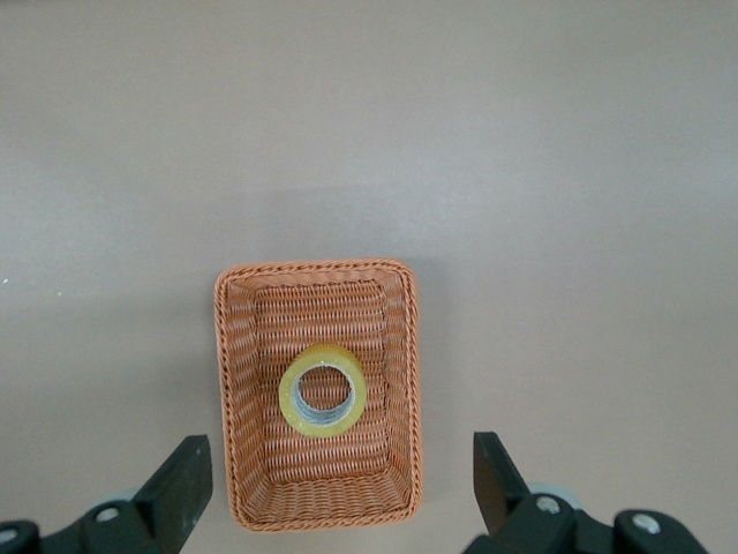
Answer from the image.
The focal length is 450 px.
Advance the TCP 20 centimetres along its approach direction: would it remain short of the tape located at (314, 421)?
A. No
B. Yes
B. Yes
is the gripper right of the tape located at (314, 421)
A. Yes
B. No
A. Yes
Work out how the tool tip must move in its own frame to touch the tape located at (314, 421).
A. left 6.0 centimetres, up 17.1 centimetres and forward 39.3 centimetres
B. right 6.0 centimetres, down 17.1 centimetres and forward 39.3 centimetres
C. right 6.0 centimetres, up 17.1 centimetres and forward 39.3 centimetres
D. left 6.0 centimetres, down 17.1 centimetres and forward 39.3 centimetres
D. left 6.0 centimetres, down 17.1 centimetres and forward 39.3 centimetres
